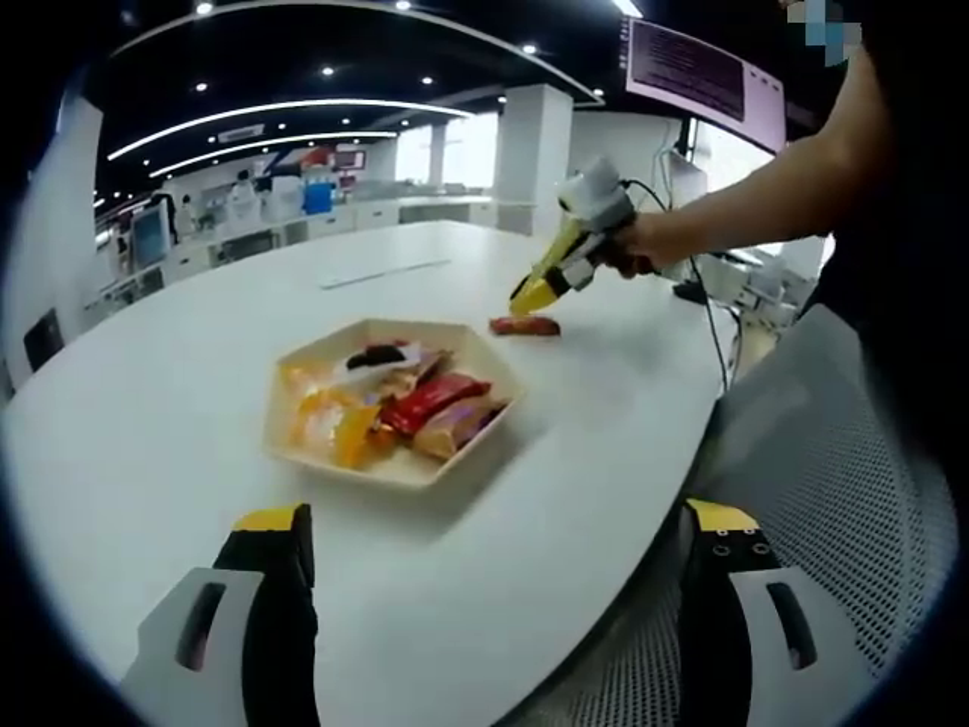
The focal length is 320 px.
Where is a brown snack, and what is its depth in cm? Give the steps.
Pixel: (451, 427)
Edge pixels: (445, 409), (471, 439)
Span in the image = √((471 - 445)² + (439 - 409)²) = 40 px
Real span ≈ 2.8 cm
Distance = focal length · real span / span in the image = 320 · 2.8 / 40 = 22.4 cm
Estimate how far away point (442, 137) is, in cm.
480.8
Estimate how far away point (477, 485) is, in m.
0.20
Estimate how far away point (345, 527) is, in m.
0.16
